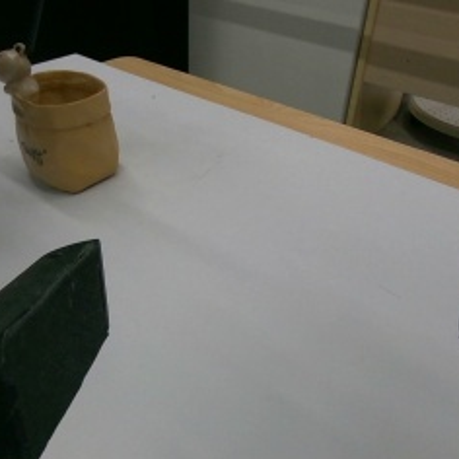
For the small tan cup, the width is 0.075 m.
Judging from the image, the small tan cup is about 0.105 m long.
From the viewpoint of this photo, the small tan cup is 0.314 m away.
